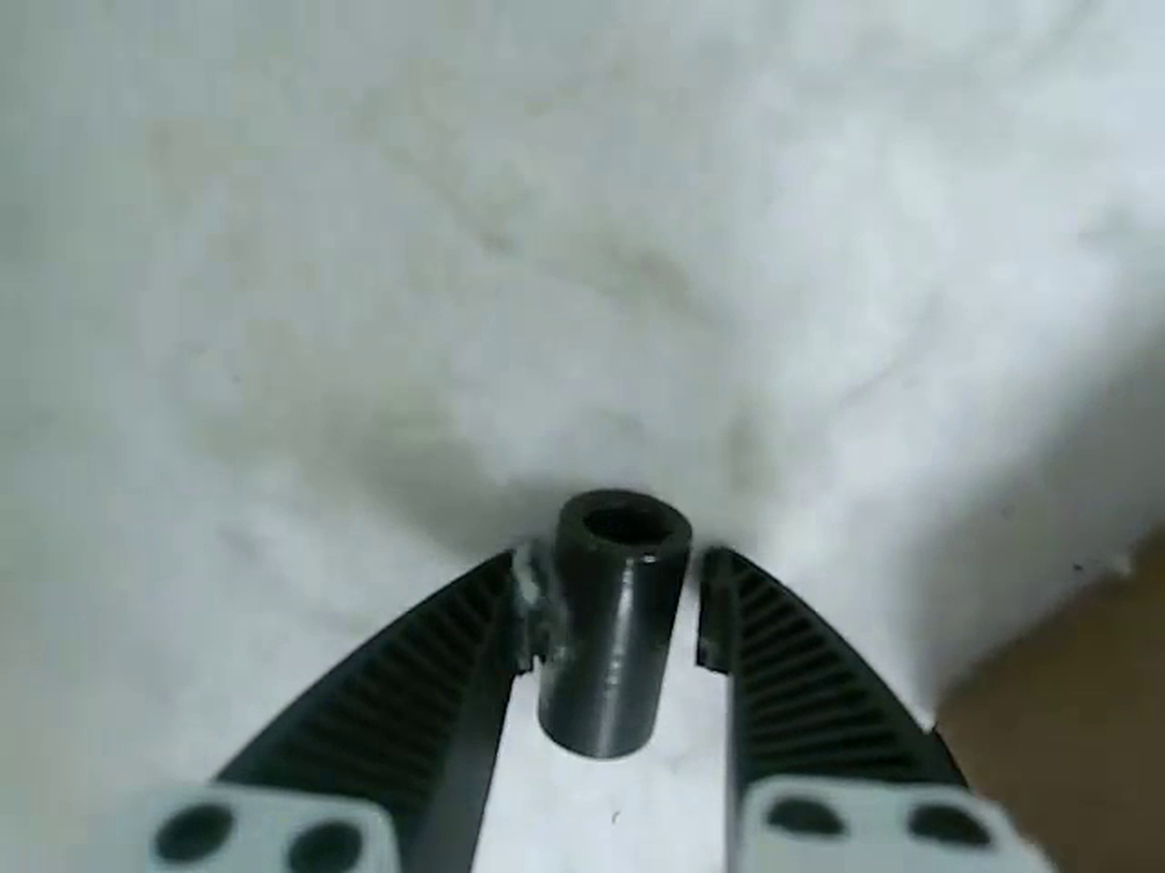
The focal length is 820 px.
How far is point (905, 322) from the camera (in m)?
0.114
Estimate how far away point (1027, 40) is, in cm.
9.9
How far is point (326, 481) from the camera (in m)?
0.126
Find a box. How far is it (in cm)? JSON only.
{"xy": [1083, 746], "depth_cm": 11.4}
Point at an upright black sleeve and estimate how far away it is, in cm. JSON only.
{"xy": [614, 628], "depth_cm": 11.6}
